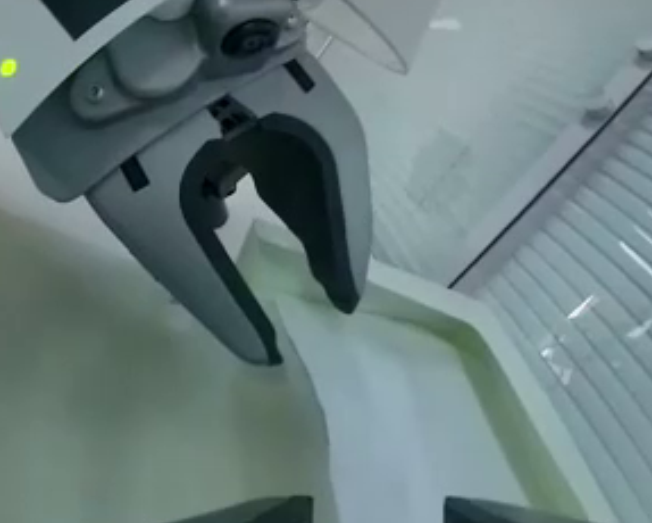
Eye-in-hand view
Which one is farther, camera-wise: the spot at pixel (x=296, y=73) or the spot at pixel (x=107, y=123)?
The spot at pixel (x=296, y=73).
Where along the depth axis is the spot at pixel (x=212, y=128), counting from the camera? (in inches) A rough figure will do.
4 inches.
What's the range from the camera to the spot at pixel (x=89, y=180)? (in inches) A rough figure will do.
4 inches.
From where this photo was taken, how far away is the spot at pixel (x=164, y=35)? (in inches) A rough figure will do.
4 inches.
How far is it from the spot at pixel (x=164, y=35) over to the spot at pixel (x=89, y=180)? (in inches) A rough figure will do.
2 inches.
Estimate how far from the lens the spot at pixel (x=298, y=51) is. (in inches) A rough figure will do.
5 inches.
